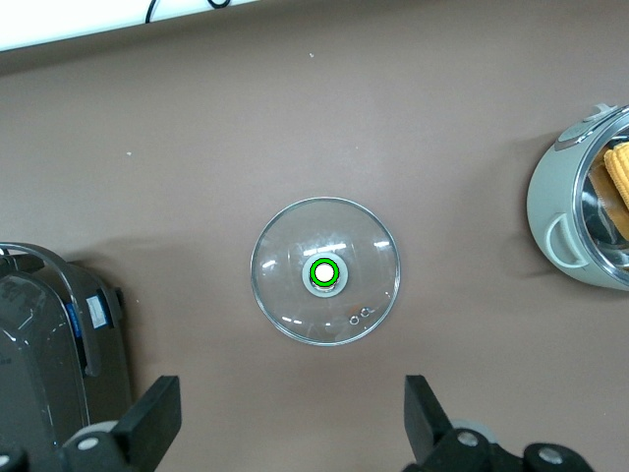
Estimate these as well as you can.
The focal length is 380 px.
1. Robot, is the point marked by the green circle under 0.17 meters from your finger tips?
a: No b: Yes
a
